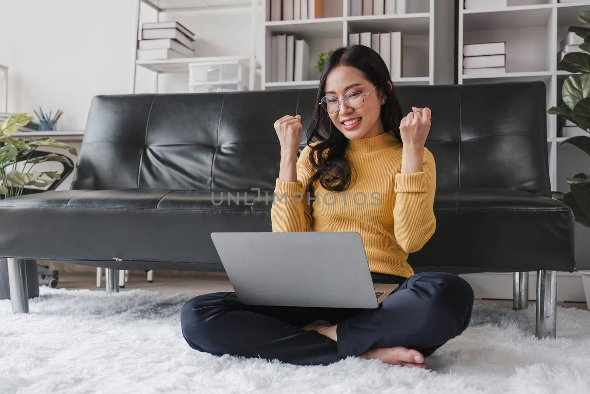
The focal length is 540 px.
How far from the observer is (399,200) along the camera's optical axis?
1.23 metres

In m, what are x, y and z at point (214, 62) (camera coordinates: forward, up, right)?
(2.93, 0.73, -0.43)

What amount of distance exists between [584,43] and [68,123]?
9.32ft

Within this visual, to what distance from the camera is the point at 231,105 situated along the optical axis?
2.21 meters

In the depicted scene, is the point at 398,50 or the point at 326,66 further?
the point at 398,50

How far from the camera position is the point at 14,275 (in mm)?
1797

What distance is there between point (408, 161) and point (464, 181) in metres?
0.77

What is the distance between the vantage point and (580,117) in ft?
7.16

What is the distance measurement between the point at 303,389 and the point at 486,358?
471 mm

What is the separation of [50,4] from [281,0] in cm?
160

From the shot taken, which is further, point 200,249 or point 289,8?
point 289,8

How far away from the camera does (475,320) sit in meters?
1.77

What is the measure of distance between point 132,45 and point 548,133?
2304 mm

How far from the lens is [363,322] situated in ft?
3.68

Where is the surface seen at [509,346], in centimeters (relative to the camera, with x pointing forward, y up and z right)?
(137, -38, 54)

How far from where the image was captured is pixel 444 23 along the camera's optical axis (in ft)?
9.66

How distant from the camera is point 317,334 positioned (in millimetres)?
1166

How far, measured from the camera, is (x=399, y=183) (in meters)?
1.23

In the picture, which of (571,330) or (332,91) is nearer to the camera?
(332,91)

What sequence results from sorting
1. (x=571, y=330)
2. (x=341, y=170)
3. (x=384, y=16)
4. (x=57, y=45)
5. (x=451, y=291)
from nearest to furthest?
(x=451, y=291) < (x=341, y=170) < (x=571, y=330) < (x=384, y=16) < (x=57, y=45)

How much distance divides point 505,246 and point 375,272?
1.30 ft

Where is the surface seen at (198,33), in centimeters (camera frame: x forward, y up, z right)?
(327, 99, -58)

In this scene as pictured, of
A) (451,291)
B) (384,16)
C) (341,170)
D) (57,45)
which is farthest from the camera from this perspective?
(57,45)
